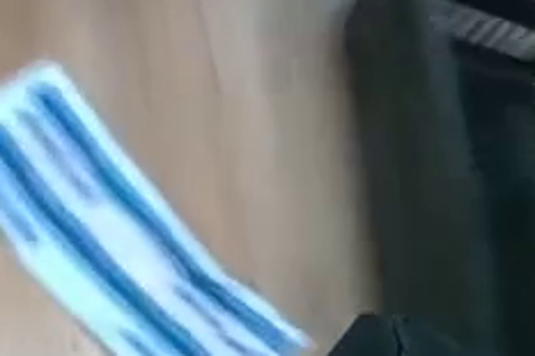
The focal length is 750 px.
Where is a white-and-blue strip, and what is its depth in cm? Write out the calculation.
Position in the image: (26, 148)
Edge pixels: (59, 298), (165, 202)
Apparent size = √((165 − 59)² + (298 − 202)²) = 143 px
True size ≈ 3.3 cm
Distance from the camera = focal length × true size / apparent size = 750 × 3.3 / 143 = 17.3 cm
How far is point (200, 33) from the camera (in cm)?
20.2
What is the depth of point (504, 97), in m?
0.264
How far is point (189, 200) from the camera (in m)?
0.182
